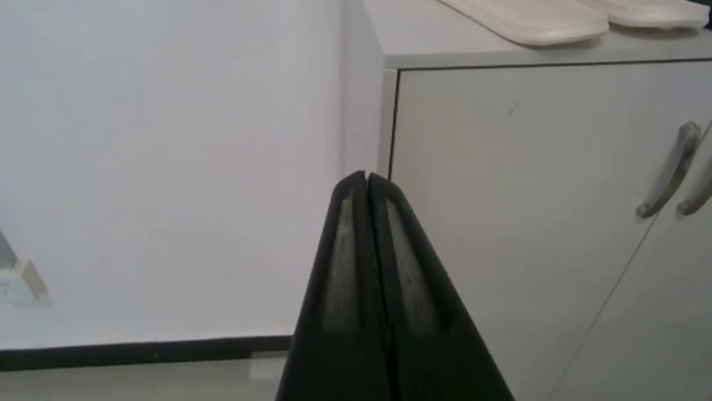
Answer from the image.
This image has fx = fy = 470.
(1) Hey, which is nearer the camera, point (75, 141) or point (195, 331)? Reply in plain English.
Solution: Checking point (75, 141) against point (195, 331), the one with less depth is point (75, 141).
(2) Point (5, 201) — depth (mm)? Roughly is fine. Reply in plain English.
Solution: Measured from the camera, point (5, 201) is 590 mm away.
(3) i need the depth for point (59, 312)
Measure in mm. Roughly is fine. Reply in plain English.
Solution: Point (59, 312) is at a depth of 726 mm.
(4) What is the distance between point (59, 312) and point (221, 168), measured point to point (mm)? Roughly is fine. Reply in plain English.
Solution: Between point (59, 312) and point (221, 168), the distance is 399 mm.
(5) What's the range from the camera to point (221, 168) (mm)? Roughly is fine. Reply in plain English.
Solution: The depth of point (221, 168) is 598 mm.
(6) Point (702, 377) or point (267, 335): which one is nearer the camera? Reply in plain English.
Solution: Between point (702, 377) and point (267, 335), the one that comes first in depth is point (702, 377).
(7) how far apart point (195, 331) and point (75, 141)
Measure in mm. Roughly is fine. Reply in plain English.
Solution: Taking depth into account, point (195, 331) and point (75, 141) are 387 mm apart.
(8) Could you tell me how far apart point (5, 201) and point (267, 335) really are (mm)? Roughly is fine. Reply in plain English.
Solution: The vector from point (5, 201) to point (267, 335) has a length of 450 mm.
